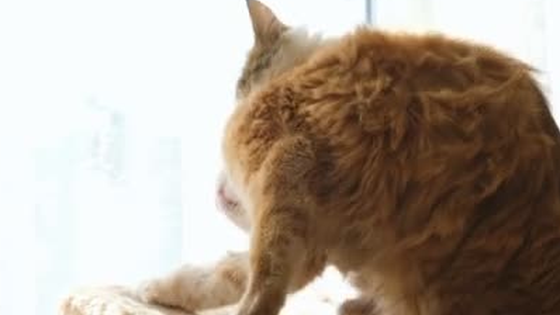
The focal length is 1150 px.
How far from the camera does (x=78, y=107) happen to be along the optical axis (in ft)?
5.11

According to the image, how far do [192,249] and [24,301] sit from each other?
237 mm

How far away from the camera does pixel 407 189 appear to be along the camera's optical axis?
112 cm

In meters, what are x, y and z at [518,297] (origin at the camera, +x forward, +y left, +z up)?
(1.11, -0.23, -0.13)

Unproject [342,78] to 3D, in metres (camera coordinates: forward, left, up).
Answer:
(1.17, -0.06, 0.08)

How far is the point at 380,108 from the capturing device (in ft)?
3.72

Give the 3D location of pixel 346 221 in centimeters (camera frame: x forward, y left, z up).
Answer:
(112, -7, -6)

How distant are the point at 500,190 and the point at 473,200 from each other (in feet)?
0.09

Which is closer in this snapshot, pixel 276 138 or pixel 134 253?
pixel 276 138

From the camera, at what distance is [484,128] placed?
1132 millimetres

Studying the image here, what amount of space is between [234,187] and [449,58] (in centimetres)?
27

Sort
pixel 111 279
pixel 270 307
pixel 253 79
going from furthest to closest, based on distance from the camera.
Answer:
pixel 111 279 → pixel 253 79 → pixel 270 307

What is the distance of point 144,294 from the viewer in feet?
4.33

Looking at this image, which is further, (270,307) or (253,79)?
(253,79)

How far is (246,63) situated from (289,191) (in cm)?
31

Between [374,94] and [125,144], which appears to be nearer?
[374,94]

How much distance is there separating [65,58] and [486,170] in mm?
671

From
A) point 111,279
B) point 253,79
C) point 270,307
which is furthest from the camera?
point 111,279

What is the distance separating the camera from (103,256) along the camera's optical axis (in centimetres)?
158

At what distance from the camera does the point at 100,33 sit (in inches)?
62.1

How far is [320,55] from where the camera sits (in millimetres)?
1219

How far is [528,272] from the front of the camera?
3.64ft

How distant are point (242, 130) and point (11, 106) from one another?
462 millimetres
